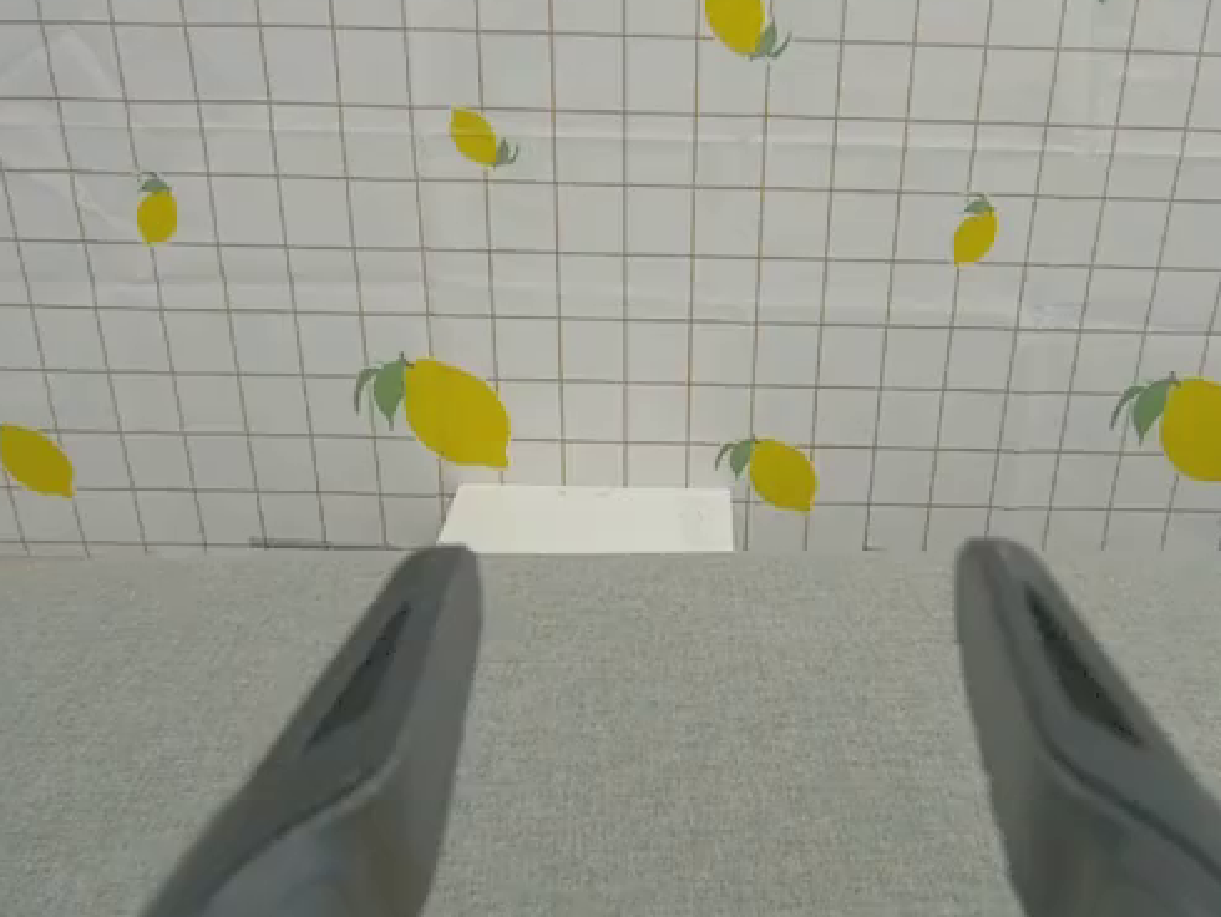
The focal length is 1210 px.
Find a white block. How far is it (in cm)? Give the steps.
Position in the image: (589, 519)
Edges: (444, 519), (731, 519)
Size in the image = 731 - 444 = 287 px
Actual size ≈ 21.8 cm
Depth = focal length × actual size / size in the image = 1210 × 21.8 / 287 = 91.9 cm
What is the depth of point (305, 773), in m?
0.082
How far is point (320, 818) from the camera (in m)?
0.079
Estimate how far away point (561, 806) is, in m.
0.316
